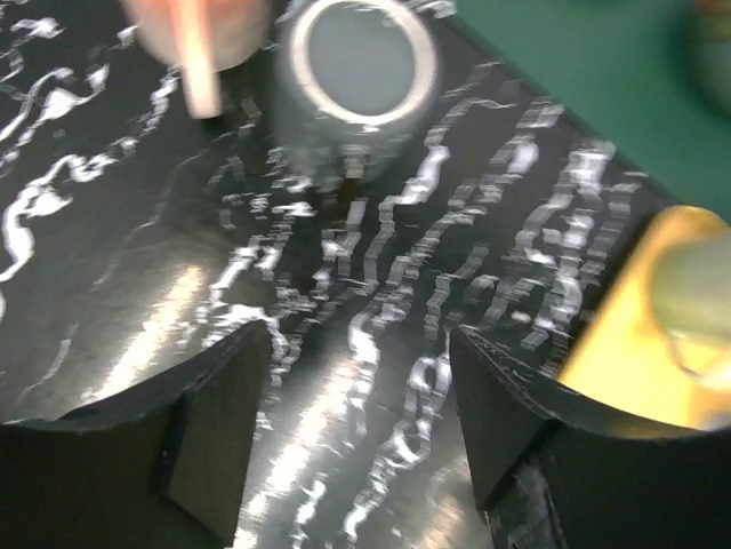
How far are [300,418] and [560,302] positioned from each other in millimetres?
211

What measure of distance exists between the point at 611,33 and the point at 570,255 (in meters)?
0.191

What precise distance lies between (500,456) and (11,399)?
285 millimetres

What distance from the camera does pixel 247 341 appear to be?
122 mm

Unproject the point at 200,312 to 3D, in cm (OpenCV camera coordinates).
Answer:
(-10.6, 2.2, 28.1)

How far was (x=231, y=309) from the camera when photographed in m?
0.286

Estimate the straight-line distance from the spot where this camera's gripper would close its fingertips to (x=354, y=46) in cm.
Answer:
15.6

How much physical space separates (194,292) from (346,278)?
98mm

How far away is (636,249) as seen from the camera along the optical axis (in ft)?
1.181

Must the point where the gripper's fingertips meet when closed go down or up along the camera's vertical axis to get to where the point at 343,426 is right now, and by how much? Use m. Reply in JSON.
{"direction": "down", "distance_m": 0.079}

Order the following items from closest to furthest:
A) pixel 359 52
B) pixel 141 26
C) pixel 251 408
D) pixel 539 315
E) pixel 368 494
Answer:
pixel 251 408, pixel 359 52, pixel 141 26, pixel 368 494, pixel 539 315

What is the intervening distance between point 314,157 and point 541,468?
0.225m

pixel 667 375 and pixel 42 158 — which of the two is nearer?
pixel 42 158

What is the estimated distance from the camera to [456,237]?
0.324 metres

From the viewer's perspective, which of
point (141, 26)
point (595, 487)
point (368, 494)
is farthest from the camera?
point (368, 494)

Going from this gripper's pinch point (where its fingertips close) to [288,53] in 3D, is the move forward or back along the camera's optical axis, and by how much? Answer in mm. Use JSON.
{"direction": "forward", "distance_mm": 70}

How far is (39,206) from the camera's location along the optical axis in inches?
10.38

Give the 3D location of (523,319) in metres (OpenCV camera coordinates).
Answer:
(0.117, 0.031, 0.333)

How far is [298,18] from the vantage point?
0.716ft

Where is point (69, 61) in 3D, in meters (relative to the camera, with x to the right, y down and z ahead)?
(-0.184, -0.134, 0.272)

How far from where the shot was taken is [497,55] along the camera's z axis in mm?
340

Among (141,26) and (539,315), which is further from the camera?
(539,315)

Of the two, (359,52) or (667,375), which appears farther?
(667,375)

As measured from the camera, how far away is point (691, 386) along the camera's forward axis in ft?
1.186

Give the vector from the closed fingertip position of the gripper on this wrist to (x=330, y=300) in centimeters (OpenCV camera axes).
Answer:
(-2.3, -0.5, 15.2)

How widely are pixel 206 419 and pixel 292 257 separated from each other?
0.692 ft

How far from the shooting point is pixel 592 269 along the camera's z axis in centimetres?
34.9
